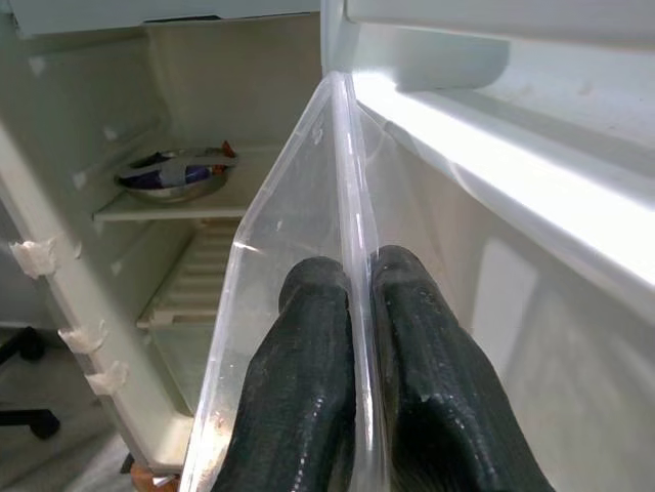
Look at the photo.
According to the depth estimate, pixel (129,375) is 23 inches from the camera.
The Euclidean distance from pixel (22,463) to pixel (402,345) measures 46 inches.
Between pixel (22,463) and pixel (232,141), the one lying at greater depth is pixel (22,463).
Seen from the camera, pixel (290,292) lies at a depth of 3 inches.
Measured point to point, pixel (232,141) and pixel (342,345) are 27 inches apart.
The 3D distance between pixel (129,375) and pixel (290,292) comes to 23 inches.
